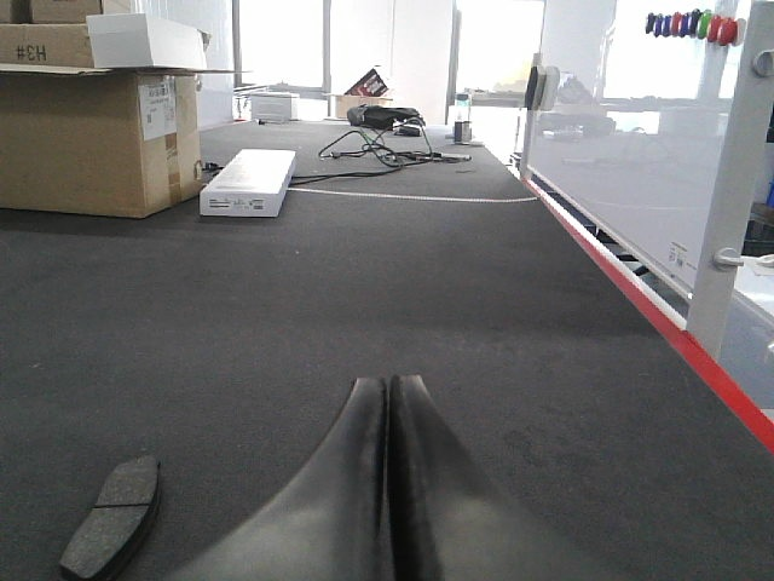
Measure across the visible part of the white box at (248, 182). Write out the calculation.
Real size: about 15.3 cm
Endpoints: (211, 182), (288, 182)
Size in pixels = 288 - 211 = 77 px
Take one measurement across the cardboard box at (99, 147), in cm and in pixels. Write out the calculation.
Real size: about 24.1 cm
Endpoints: (97, 213), (103, 73)
Size in pixels = sqrt((103 - 97)^2 + (213 - 73)^2) = 140 px
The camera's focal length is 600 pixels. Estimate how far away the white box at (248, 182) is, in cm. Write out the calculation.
Depth = focal length * real size / size in pixels = 600 * 15.3 / 77 = 119.2 cm
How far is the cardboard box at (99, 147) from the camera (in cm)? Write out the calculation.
Depth = focal length * real size / size in pixels = 600 * 24.1 / 140 = 103.3 cm
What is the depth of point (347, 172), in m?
1.667
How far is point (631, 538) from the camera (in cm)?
36.8
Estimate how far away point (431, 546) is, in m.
0.070
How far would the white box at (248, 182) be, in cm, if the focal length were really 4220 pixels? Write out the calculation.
Depth = focal length * real size / size in pixels = 4220 * 15.3 / 77 = 838.5 cm
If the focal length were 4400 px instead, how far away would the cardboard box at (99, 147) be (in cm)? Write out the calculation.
Depth = focal length * real size / size in pixels = 4400 * 24.1 / 140 = 757.4 cm
